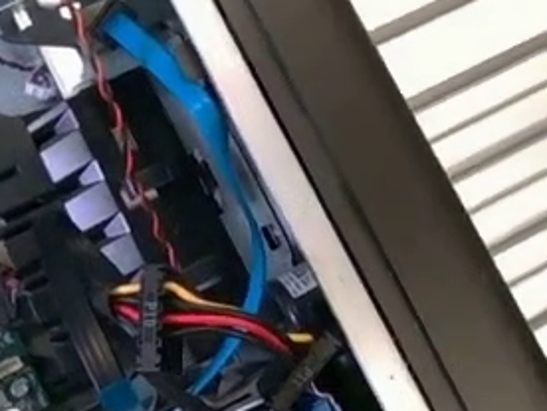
1. Measured from the camera, is the spot at (349, 153) farther than the spot at (446, 136)?
no
2. Report the depth value at the spot at (468, 120). (in centimetres) Answer in a sentence.
The depth is 41.4 cm.
3. So how far away from us is the spot at (536, 10) in this picture? (in centimetres) Answer in a sentence.
The camera is 42.6 cm from the spot at (536, 10).
